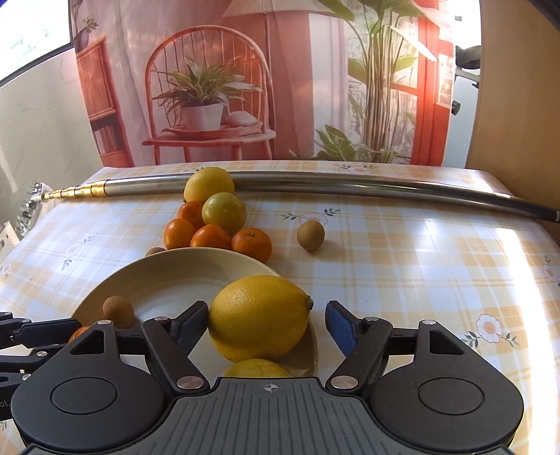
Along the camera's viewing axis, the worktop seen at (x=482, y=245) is twenty-three centimetres out.
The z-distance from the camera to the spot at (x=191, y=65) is sixty centimetres.
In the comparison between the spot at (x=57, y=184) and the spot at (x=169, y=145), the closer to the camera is the spot at (x=169, y=145).
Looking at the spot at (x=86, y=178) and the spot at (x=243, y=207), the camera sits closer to the spot at (x=243, y=207).
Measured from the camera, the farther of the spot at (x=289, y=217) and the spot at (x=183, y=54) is the spot at (x=183, y=54).
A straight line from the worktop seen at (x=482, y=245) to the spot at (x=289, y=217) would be twenty-four centimetres long.
